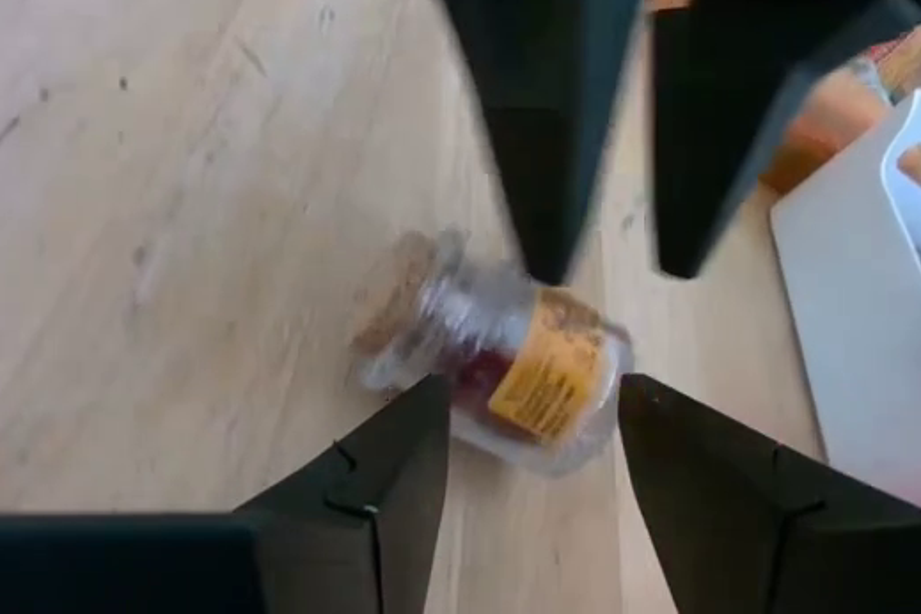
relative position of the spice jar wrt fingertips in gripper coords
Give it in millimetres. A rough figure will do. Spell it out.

fourteen millimetres to the left, eleven millimetres up, nine millimetres forward

